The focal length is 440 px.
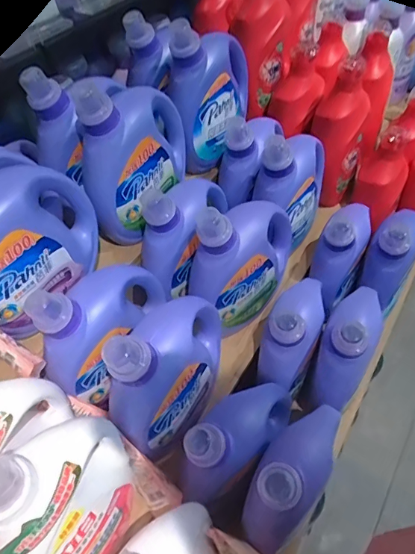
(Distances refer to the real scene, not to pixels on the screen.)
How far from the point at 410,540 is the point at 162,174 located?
25.57 inches

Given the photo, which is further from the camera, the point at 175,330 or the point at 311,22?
the point at 311,22

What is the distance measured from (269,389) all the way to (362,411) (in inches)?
52.85

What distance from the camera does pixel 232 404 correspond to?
0.665 metres

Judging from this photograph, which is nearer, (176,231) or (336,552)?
(176,231)

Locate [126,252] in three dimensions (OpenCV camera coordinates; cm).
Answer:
(-15.6, -4.7, 84.1)

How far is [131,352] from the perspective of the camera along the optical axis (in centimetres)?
52.6

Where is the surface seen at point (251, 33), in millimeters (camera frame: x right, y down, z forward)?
(106, -578, 1038)

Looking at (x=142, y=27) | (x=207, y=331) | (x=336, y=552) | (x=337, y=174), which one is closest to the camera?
(x=207, y=331)

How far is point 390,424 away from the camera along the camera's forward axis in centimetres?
194.1

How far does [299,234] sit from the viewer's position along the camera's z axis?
96.0 centimetres

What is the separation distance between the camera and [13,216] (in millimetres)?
581

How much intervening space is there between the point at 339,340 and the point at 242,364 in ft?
0.682

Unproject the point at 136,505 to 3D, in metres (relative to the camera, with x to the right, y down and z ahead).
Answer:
(-0.107, 0.346, 0.659)

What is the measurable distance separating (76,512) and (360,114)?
92.4cm

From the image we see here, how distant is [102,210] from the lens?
76.0cm

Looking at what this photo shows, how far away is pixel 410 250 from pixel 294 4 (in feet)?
2.258

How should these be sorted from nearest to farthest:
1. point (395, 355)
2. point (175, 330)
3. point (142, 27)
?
1. point (175, 330)
2. point (142, 27)
3. point (395, 355)

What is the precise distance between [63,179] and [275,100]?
2.086 ft

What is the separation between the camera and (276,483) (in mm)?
548

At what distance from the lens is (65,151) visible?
2.482ft

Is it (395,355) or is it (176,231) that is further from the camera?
(395,355)

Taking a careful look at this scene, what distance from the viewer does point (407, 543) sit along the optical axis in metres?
0.424
